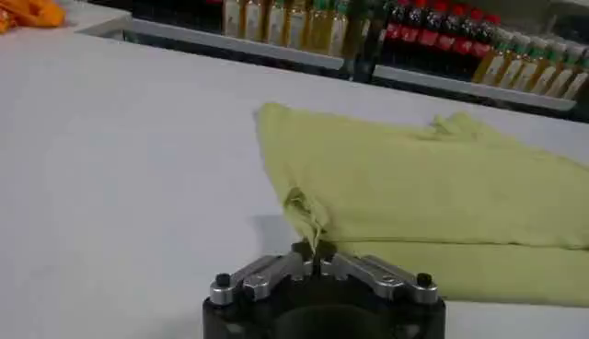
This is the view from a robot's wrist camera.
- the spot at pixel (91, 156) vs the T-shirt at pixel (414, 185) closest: The spot at pixel (91, 156).
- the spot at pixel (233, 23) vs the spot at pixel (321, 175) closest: The spot at pixel (321, 175).
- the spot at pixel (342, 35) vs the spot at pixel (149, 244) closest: The spot at pixel (149, 244).
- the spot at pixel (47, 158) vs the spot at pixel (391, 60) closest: The spot at pixel (47, 158).
